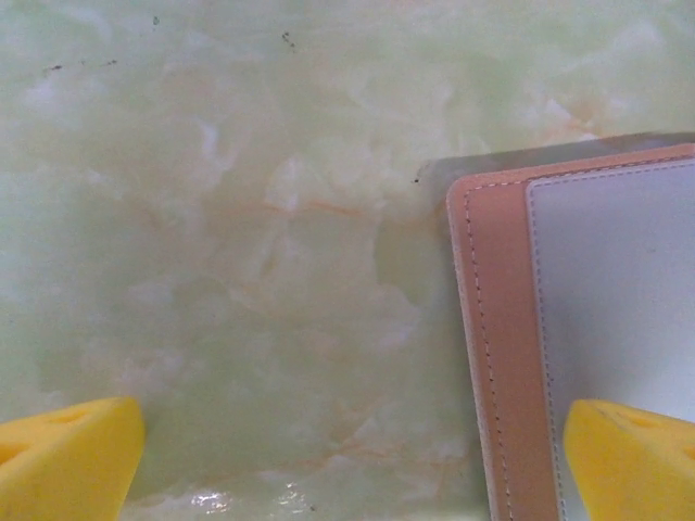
**Question:** State the lateral offset of the card holder at pixel <566, 249> with respect to the gripper tips. Roughly is fine. Answer in a sentence.
**Answer:** The off-center distance of the card holder at pixel <566, 249> from the gripper centerline is 47 millimetres right.

**Question:** what's the forward distance to the card holder at pixel <566, 249> from the fingertips along the tool axis
Roughly is fine. Answer in a sentence.
**Answer:** The card holder at pixel <566, 249> lies ahead of the gripper tips, along the gripper axis, by 15 millimetres.

**Question:** Vertically, in the gripper's view, how far is the card holder at pixel <566, 249> from the jaws' center line? Roughly is fine. Answer in a sentence.
**Answer:** On the wrist cam picture, the card holder at pixel <566, 249> is away from where the fingers aim, vertically, by 29 millimetres up.

